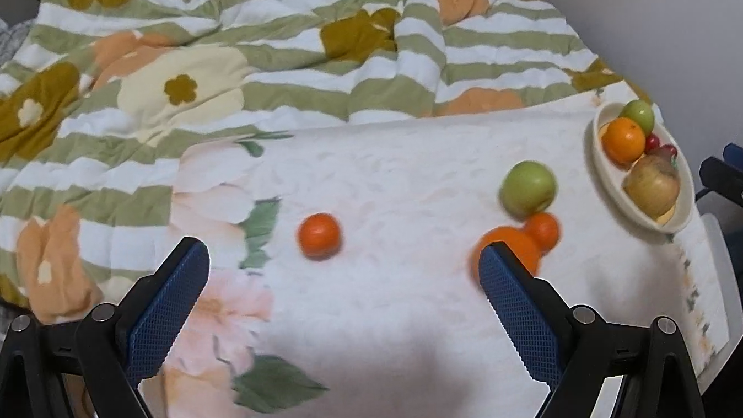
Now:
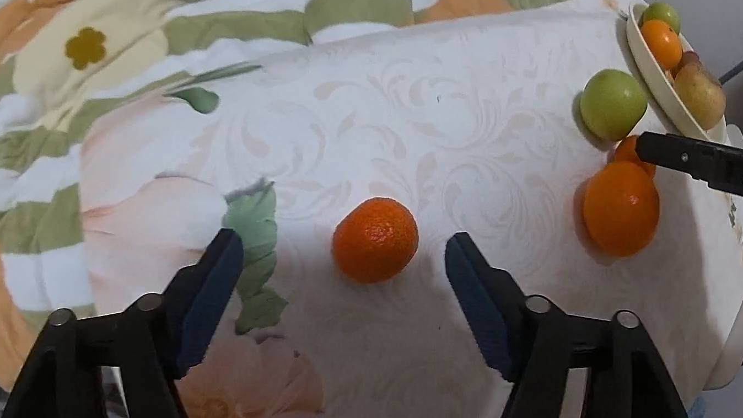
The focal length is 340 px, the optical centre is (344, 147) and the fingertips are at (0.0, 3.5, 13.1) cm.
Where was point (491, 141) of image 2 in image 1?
[417, 201]
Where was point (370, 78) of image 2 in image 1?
[351, 153]
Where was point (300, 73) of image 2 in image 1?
[312, 144]
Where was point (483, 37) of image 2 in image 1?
[442, 132]
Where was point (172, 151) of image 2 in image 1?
[231, 173]
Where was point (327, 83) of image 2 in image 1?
[325, 152]
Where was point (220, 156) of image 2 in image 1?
[256, 180]
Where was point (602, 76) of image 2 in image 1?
[519, 166]
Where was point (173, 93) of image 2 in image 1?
[240, 141]
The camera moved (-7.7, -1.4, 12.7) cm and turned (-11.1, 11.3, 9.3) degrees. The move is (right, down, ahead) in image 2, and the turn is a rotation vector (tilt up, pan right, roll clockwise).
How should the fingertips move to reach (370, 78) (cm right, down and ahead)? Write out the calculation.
Same point in image 1: (351, 153)
Lens distortion: small
Without the rotation = (351, 153) rotated by (11.1, -11.3, -9.3) degrees = (278, 90)
Parallax in x = 278 − 370 = -92 px
Pixels from centre = 278 − 344 = -66 px
Depth = (focal length × move right − pixels from centre × move ahead) / parallax = (340 × (-7.7) − (-66) × 12.7) / (-92) = (-2618 − (-838.2)) / (-92) = -1779.8 / (-92) = 19.3 cm
Right of the camera = (x − centre x) × depth / focal length = (370 − 344) × 19.3 / 340 = 1.5 cm
Down from the camera = (y − centre y) × depth / focal length = (78 − 147) × 19.3 / 340 = -3.9 cm
From the fingertips = (right, down, depth) − fingertips = (1.5, -3.9, 19.3) − (0.0, 3.5, 13.1) = (1.5, -7.4, 6.2) cm
If I closed now, would that point be between the fingertips? no
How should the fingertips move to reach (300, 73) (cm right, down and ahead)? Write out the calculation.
Same point in image 1: (312, 144)
Lens distortion: small
Without the rotation = (312, 144) rotated by (11.1, -11.3, -9.3) degrees = (235, 87)
Parallax in x = 235 − 300 = -65 px
Pixels from centre = 235 − 344 = -109 px
Depth = (focal length × move right − pixels from centre × move ahead) / parallax = (340 × (-7.7) − (-109) × 12.7) / (-65) = (-2618 − (-1384.3)) / (-65) = -1233.7 / (-65) = 19.0 cm
Right of the camera = (x − centre x) × depth / focal length = (300 − 344) × 19.0 / 340 = -2.5 cm
Down from the camera = (y − centre y) × depth / focal length = (73 − 147) × 19.0 / 340 = -4.1 cm
From the fingertips = (right, down, depth) − fingertips = (-2.5, -4.1, 19.0) − (0.0, 3.5, 13.1) = (-2.5, -7.6, 5.9) cm
If I closed now, would that point be between the fingertips? no
